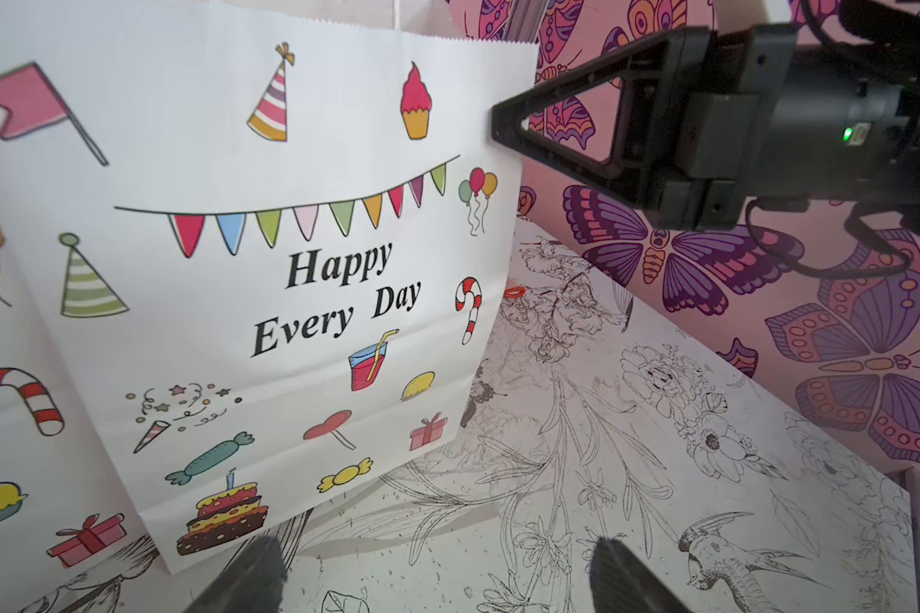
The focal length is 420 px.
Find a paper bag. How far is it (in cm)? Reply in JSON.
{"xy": [244, 175], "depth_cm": 14.7}
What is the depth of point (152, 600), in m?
0.24
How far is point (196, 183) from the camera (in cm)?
14.0
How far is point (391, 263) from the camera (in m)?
0.21
